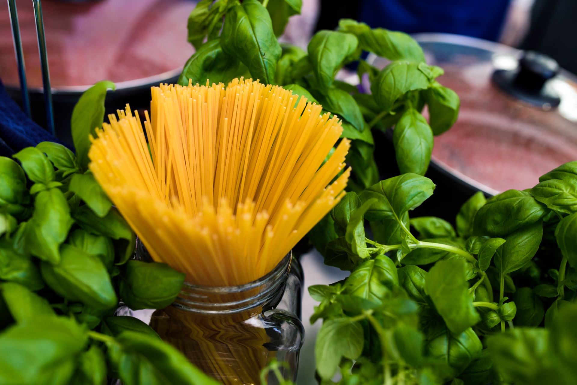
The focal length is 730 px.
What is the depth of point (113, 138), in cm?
42.9
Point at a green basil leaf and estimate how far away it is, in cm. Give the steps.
Location: (89, 118)
Endpoints: (77, 161), (99, 81)
Apparent size = √((99 − 77)² + (161 − 81)²) = 83 px
Actual size ≈ 5.2 cm
Depth = focal length × actual size ÷ apparent size = 730 × 5.2 ÷ 83 = 45.7 cm
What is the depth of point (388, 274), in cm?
44.4
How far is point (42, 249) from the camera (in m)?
0.398
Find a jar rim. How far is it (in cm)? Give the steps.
Location: (245, 285)
Endpoints: (183, 288), (289, 267)
Apparent size = √((289 − 183)² + (288 − 267)²) = 108 px
Actual size ≈ 6.7 cm
Depth = focal length × actual size ÷ apparent size = 730 × 6.7 ÷ 108 = 45.3 cm
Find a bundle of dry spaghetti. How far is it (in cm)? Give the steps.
Location: (223, 175)
Endpoints: (96, 178), (349, 171)
Apparent size = √((349 − 96)² + (178 − 171)²) = 253 px
Actual size ≈ 16.3 cm
Depth = focal length × actual size ÷ apparent size = 730 × 16.3 ÷ 253 = 47.0 cm
